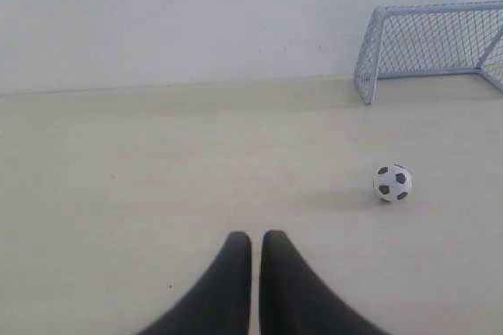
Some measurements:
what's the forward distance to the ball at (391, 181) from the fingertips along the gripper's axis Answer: Around 0.269 m to go.
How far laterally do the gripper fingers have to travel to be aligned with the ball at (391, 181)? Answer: 0.121 m right, more or less.
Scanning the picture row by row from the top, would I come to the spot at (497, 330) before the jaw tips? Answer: No.
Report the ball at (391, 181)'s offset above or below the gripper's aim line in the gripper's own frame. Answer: Go 0.080 m down.
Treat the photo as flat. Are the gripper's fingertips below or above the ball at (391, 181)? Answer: In the photo, the gripper's fingertips are below the ball at (391, 181).
